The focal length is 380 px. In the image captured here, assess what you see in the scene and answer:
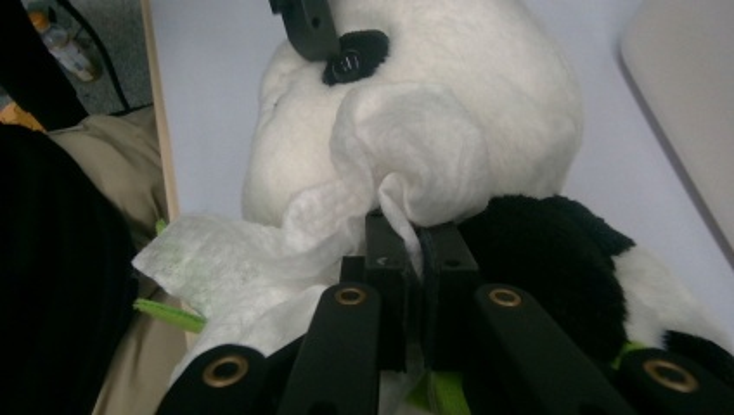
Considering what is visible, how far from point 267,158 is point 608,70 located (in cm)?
27.0

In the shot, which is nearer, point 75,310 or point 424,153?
point 424,153

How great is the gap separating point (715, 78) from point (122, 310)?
1.438 ft

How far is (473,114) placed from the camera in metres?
0.104

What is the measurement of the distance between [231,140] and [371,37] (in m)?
0.155

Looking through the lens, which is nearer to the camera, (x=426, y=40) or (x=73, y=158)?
(x=426, y=40)

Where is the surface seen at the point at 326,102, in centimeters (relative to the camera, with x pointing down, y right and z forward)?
(-3.6, -1.3, 12.7)

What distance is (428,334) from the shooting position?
8.3 centimetres

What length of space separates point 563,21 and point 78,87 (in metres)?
1.294

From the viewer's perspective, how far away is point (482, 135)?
9.7 cm

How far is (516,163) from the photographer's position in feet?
0.356

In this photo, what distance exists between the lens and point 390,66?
0.412ft

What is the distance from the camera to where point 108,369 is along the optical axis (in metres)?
0.298

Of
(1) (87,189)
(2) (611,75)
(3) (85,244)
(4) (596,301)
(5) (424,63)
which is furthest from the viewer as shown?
(1) (87,189)

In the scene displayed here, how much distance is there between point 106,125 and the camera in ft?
1.248

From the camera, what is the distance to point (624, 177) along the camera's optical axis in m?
0.243

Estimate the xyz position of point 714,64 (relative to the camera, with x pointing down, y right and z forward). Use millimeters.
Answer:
(-80, 192, 207)
